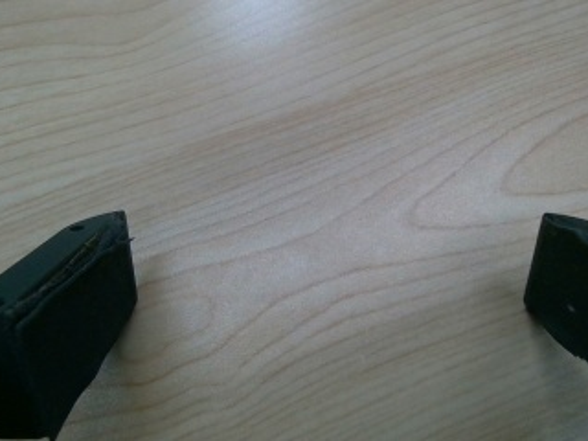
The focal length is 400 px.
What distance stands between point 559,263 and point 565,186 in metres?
0.04

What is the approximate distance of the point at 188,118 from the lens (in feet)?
0.39

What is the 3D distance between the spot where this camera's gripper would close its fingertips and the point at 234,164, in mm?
31

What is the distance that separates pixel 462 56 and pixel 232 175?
0.08m

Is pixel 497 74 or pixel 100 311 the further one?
pixel 497 74

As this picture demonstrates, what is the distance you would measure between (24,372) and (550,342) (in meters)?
0.10

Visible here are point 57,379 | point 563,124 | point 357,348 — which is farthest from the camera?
point 563,124

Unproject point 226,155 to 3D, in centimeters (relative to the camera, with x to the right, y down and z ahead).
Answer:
(-1.9, -1.9, 11.4)

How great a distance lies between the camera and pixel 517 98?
121 mm

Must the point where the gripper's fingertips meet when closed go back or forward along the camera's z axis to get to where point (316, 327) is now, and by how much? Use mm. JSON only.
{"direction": "back", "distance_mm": 18}

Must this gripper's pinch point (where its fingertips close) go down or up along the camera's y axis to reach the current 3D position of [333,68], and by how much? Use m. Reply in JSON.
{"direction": "up", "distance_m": 0.050}

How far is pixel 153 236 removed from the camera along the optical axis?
0.341ft

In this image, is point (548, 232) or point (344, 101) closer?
point (548, 232)

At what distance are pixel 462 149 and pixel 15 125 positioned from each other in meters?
0.13

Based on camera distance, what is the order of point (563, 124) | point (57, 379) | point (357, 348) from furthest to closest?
point (563, 124)
point (357, 348)
point (57, 379)

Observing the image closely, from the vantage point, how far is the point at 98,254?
0.07 m

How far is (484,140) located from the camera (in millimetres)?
115

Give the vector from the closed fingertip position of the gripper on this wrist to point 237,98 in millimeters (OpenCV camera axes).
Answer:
(-26, -39, 10)

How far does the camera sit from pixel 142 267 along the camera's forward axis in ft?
0.33

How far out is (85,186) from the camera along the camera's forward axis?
4.32 inches

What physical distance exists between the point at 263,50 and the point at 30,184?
0.266 ft

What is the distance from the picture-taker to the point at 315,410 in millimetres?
87

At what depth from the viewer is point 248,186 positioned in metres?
0.11

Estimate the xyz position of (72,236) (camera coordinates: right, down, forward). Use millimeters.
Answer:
(-41, 3, 73)

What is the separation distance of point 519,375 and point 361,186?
5.8cm

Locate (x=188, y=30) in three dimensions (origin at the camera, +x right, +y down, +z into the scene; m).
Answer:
(-0.036, -0.064, 0.134)

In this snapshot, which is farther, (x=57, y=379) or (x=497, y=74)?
(x=497, y=74)
